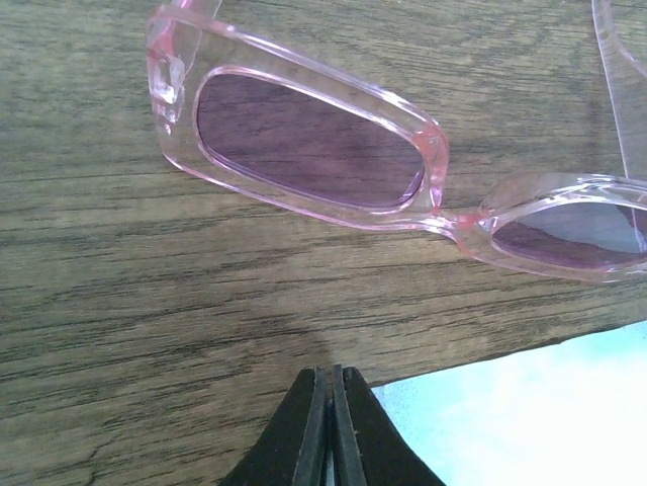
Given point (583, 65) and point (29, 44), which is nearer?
point (29, 44)

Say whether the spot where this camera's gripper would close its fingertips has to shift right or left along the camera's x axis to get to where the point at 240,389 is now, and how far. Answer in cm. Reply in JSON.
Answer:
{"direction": "left", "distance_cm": 2.2}

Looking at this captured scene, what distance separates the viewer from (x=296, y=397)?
75 mm

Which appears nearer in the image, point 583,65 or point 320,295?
point 320,295

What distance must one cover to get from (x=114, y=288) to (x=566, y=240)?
0.441ft

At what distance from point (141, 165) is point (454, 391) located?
0.10 meters

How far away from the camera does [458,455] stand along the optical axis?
0.346ft

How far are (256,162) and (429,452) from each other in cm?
8.9

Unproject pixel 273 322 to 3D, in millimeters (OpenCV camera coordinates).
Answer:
(-14, 19, 100)

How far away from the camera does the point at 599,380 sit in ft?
0.40

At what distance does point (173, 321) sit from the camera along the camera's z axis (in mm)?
94

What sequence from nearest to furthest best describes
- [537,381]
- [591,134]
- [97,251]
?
1. [97,251]
2. [537,381]
3. [591,134]

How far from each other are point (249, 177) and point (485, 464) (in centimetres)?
10.0

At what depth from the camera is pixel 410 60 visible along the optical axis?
0.13 metres

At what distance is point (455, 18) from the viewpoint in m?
0.14

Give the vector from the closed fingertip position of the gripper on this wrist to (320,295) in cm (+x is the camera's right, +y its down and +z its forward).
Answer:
(-0.2, -2.2, 0.9)

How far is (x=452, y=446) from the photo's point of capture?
0.346 feet

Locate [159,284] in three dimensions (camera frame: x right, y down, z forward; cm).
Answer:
(-4.0, 0.9, 9.5)

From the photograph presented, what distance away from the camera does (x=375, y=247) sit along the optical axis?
11.1 centimetres

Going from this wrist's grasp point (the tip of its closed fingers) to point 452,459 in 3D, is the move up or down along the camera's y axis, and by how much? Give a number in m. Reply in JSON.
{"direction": "down", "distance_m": 0.022}

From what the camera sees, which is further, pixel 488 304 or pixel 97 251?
pixel 488 304

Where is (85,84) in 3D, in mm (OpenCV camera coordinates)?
(-61, -41, 99)

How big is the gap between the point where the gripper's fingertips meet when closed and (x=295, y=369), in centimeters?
1.0

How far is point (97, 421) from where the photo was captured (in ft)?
0.28

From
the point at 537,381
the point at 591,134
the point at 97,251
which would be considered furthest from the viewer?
the point at 591,134

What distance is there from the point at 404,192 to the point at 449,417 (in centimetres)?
6.4
